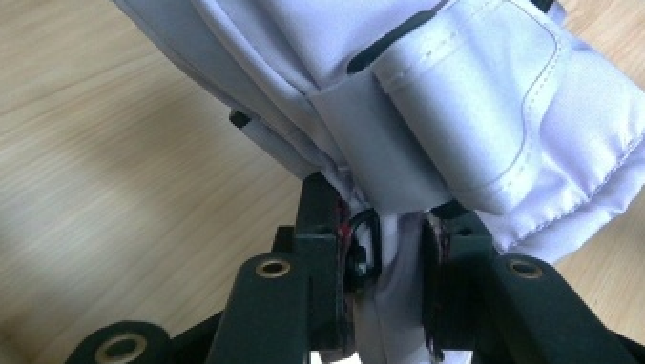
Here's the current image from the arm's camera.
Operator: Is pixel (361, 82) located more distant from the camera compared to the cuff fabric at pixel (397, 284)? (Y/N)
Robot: N
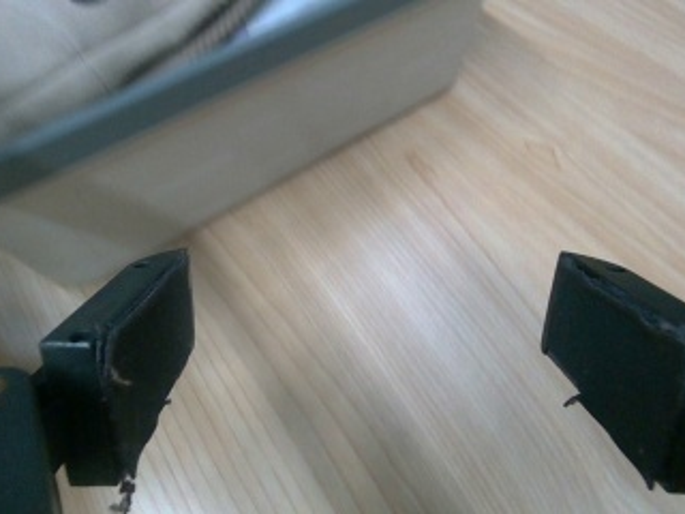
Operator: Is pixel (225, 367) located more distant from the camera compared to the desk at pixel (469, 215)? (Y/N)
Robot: N
